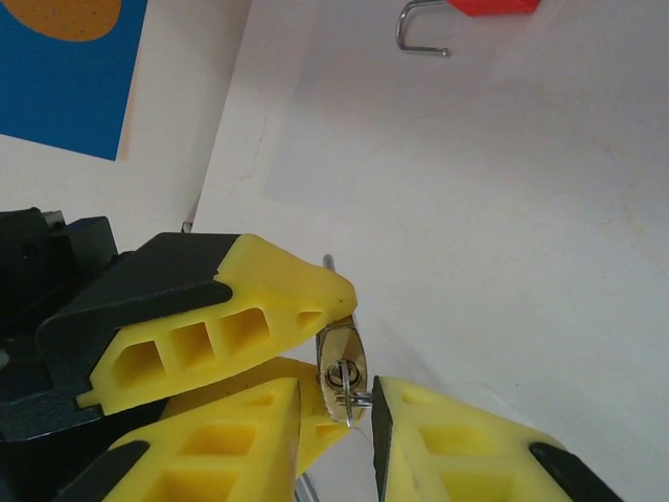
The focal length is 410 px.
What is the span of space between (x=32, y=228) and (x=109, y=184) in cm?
60.3

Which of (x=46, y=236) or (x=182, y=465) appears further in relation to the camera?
(x=46, y=236)

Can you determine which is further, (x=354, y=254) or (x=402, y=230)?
(x=354, y=254)

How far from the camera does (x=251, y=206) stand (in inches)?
18.12

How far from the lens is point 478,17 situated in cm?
21.8

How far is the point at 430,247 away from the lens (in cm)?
22.3

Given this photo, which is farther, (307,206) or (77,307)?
(307,206)

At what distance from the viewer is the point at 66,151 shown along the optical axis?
595mm

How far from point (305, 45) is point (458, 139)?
0.254 metres

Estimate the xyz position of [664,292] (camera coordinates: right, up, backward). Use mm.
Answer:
(108, -13, -132)

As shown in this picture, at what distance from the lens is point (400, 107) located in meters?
0.262

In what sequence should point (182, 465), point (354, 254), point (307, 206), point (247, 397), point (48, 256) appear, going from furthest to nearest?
point (307, 206) → point (354, 254) → point (48, 256) → point (247, 397) → point (182, 465)

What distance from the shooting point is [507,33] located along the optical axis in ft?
0.657

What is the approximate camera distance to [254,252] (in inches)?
4.32

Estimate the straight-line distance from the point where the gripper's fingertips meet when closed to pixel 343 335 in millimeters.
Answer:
17

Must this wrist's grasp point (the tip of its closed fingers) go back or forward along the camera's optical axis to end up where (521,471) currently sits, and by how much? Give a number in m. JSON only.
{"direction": "back", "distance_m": 0.037}

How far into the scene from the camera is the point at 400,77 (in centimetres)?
26.7

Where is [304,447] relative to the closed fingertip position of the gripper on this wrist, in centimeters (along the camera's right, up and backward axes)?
(-0.9, -2.1, -2.0)

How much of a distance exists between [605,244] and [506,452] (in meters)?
0.119

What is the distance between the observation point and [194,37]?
2.004 feet

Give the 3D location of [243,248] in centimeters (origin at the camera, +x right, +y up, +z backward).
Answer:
(-2.4, 0.1, -11.1)

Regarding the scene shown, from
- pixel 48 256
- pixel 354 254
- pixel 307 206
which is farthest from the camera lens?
pixel 307 206

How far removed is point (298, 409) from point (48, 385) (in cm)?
5.2

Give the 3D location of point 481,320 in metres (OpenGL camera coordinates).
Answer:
(0.068, -0.032, -0.188)

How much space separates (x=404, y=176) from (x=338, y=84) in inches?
5.18

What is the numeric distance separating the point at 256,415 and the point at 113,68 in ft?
2.160

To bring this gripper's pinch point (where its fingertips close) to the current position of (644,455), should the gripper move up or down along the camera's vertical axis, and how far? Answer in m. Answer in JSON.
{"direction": "down", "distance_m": 0.032}
